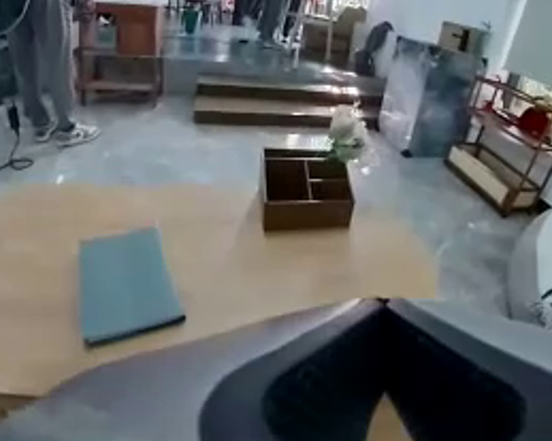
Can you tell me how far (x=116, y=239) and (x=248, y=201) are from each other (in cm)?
28.7

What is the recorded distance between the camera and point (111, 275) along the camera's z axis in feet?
1.796

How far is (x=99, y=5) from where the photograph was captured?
6.072 feet

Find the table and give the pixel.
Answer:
[5, 299]

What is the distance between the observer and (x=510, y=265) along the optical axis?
107.3 cm

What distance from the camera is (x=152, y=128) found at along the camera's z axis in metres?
2.058

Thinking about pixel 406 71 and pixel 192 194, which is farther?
pixel 406 71

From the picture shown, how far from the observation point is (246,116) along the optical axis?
7.252 ft

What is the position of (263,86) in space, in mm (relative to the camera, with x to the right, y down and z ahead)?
(-136, -1029, 2399)

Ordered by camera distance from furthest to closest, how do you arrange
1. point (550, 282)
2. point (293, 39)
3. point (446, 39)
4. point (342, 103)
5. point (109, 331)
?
point (293, 39) > point (342, 103) > point (446, 39) > point (550, 282) > point (109, 331)

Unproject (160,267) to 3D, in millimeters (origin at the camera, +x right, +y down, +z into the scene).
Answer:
(-195, 82, 572)

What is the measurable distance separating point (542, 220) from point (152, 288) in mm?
1324

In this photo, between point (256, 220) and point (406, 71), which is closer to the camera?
point (256, 220)

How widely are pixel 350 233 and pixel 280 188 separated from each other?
18.6 centimetres

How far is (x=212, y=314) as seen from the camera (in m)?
0.524

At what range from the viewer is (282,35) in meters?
3.659

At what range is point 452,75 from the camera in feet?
5.451

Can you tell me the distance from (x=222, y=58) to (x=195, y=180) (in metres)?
1.623
